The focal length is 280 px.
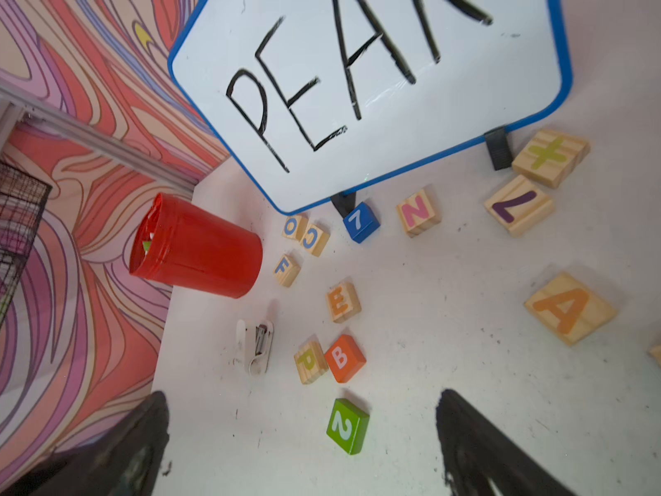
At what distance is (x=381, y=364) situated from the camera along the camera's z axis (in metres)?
0.259

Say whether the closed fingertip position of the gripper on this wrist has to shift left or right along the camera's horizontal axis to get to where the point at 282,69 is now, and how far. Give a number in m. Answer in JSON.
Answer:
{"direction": "left", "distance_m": 0.038}

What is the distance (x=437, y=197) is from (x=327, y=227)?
13.7 cm

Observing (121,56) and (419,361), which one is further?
(121,56)

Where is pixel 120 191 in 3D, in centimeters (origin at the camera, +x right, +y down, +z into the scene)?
(-52.6, -13.1, 65.2)

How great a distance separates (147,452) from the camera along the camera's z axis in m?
0.079

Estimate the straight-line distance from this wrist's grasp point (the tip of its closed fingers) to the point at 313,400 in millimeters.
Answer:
220

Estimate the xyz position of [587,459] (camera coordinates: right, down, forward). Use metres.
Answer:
(0.143, 0.110, 0.168)

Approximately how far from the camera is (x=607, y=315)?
0.571ft

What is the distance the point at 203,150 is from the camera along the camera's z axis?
66.0 centimetres

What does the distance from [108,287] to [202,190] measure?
300 millimetres

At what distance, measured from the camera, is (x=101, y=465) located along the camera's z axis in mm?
61

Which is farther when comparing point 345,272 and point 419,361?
point 345,272

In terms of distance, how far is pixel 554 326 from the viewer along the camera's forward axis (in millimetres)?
184

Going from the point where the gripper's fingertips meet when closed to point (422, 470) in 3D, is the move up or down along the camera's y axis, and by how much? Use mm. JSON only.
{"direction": "down", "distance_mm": 104}

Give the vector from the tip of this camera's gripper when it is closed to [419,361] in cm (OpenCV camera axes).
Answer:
(8.1, 3.8, 14.4)

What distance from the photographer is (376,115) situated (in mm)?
257

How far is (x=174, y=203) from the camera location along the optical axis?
1.158ft

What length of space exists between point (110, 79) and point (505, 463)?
2.390ft

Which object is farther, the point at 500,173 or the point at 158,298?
the point at 158,298

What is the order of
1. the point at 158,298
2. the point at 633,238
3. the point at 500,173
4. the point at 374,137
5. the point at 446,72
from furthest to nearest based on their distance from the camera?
the point at 158,298, the point at 374,137, the point at 500,173, the point at 446,72, the point at 633,238

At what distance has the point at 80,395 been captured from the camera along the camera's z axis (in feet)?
1.727

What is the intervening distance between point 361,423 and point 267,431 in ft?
0.449

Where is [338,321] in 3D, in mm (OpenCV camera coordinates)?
(7, 74, 300)

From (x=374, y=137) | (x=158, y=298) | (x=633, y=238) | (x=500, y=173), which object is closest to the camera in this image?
(x=633, y=238)

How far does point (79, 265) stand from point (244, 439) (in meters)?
0.529

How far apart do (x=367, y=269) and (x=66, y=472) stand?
26.2cm
